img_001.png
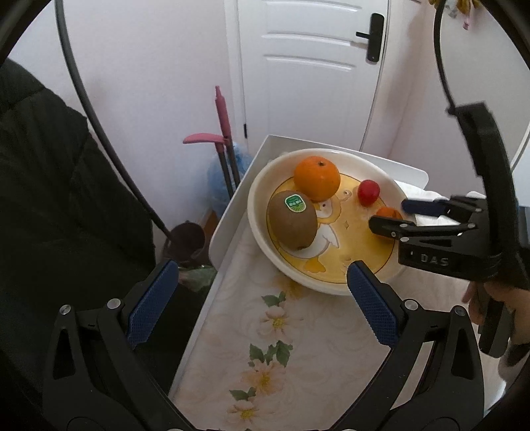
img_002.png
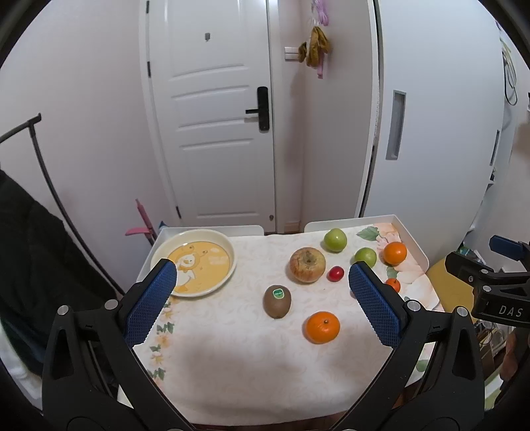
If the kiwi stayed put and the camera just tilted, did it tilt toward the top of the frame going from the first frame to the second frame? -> yes
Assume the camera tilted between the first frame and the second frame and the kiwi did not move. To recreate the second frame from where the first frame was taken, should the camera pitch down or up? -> up
